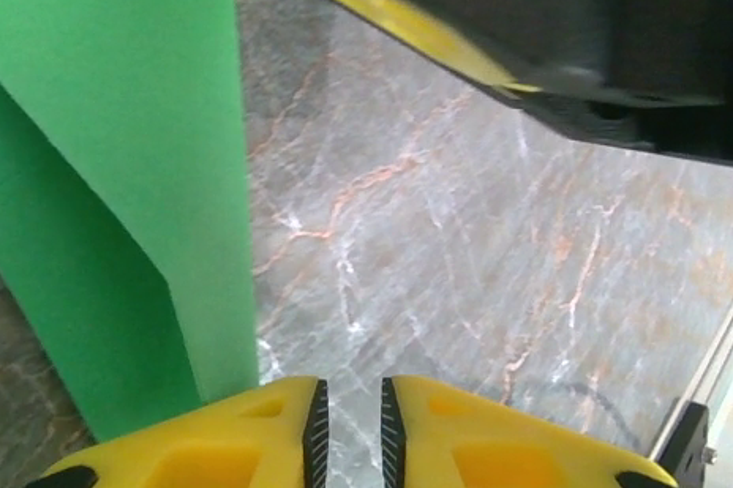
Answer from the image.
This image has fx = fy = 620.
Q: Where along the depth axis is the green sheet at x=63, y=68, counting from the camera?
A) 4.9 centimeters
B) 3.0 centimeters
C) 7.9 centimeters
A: C) 7.9 centimeters
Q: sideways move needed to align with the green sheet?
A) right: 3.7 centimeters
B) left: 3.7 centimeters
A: B) left: 3.7 centimeters
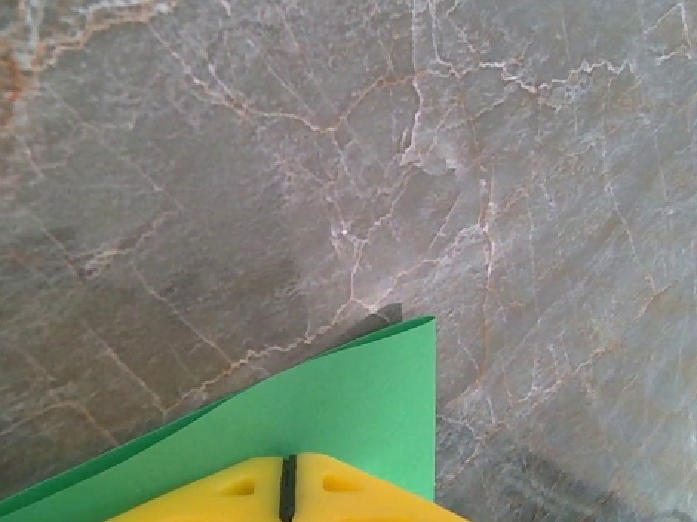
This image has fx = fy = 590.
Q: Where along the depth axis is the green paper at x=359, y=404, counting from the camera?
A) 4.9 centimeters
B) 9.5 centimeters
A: B) 9.5 centimeters
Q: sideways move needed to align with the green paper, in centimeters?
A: right: 1.2 centimeters
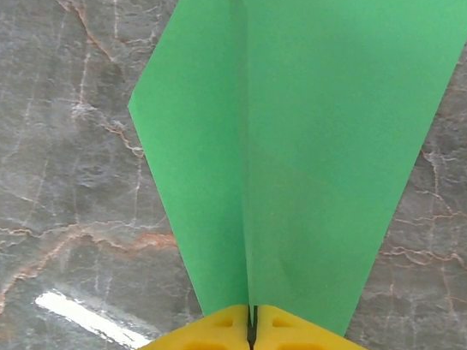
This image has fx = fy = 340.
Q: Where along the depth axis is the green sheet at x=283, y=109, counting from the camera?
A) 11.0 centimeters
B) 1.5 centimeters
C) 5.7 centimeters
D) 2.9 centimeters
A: A) 11.0 centimeters
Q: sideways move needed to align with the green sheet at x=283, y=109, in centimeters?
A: right: 0.9 centimeters
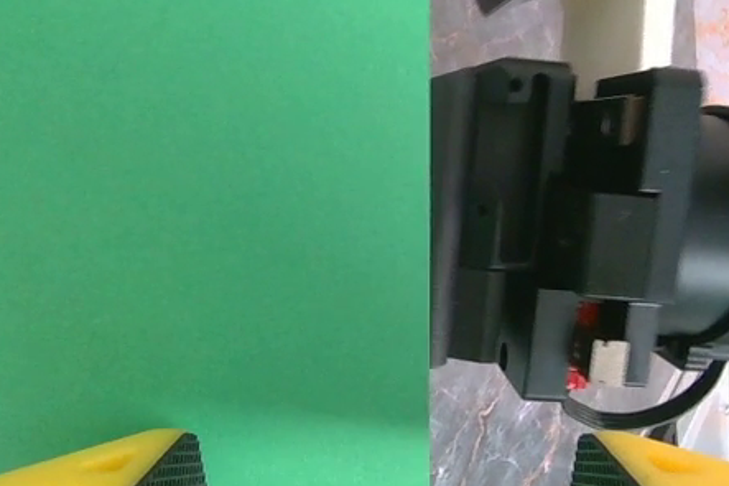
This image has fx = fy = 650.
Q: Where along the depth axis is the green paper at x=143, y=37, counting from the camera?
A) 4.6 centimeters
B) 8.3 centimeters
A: B) 8.3 centimeters
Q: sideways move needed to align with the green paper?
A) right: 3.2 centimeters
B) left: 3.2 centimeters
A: B) left: 3.2 centimeters
